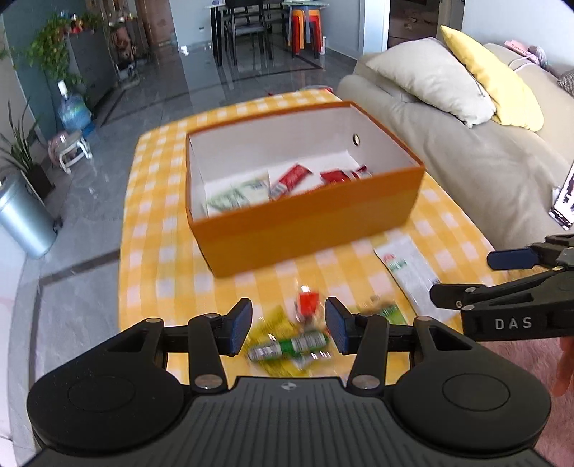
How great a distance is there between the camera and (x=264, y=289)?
328 millimetres

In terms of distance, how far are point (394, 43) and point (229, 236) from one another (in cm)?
348.8

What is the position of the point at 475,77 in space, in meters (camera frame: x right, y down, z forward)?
(0.615, -0.532, 0.595)

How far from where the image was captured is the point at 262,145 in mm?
437

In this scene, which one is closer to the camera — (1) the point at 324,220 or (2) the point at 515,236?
(1) the point at 324,220

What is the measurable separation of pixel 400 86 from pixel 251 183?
67.9cm

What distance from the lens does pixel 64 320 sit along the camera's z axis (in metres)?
0.695

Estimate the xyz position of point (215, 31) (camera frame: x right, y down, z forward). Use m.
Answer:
(-0.814, -2.342, 2.254)

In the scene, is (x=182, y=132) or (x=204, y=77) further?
(x=204, y=77)

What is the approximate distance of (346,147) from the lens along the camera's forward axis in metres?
0.490

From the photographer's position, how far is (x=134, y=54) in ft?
10.771

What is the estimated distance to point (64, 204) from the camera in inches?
43.59

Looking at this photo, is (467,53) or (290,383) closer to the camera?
(290,383)

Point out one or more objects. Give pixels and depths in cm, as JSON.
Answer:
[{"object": "beige fabric sofa", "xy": [467, 150], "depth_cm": 52.6}, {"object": "orange cardboard box", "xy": [305, 219], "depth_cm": 29.8}]

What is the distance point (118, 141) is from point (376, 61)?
165.6 cm

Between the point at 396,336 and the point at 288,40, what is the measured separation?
308.0 cm

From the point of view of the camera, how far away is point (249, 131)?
16.08 inches

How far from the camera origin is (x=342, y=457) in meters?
0.037
